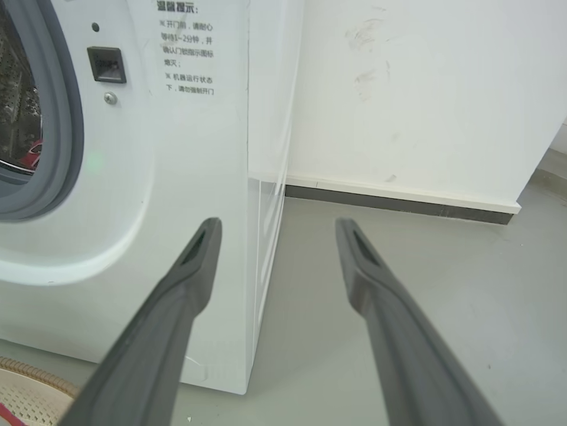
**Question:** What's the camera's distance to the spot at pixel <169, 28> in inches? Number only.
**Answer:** 6.0

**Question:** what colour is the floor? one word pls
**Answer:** Grey

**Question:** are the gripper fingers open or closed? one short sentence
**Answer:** The gripper fingers are open.

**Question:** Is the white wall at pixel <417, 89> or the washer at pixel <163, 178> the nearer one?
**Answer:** washer

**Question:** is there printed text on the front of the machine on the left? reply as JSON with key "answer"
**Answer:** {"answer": "yes"}

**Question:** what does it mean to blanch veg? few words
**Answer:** Boil briefly, then chill in ice water

